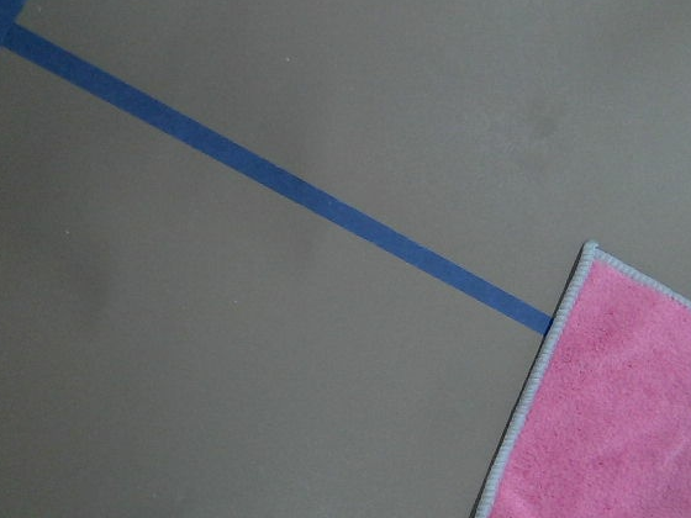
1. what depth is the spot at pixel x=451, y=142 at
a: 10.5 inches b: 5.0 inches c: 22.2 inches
a: 10.5 inches
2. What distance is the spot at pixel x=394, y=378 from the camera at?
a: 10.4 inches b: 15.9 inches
a: 10.4 inches
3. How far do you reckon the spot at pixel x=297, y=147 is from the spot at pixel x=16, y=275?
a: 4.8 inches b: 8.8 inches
a: 4.8 inches
